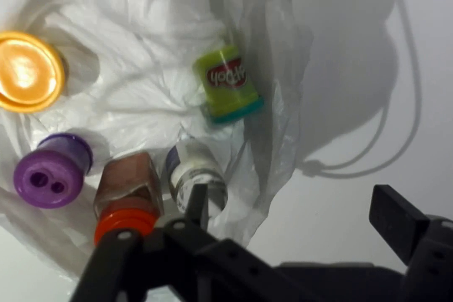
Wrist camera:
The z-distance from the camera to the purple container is 9 inches.
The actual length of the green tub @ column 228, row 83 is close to 2 inches.
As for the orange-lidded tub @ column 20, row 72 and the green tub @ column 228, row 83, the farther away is the green tub.
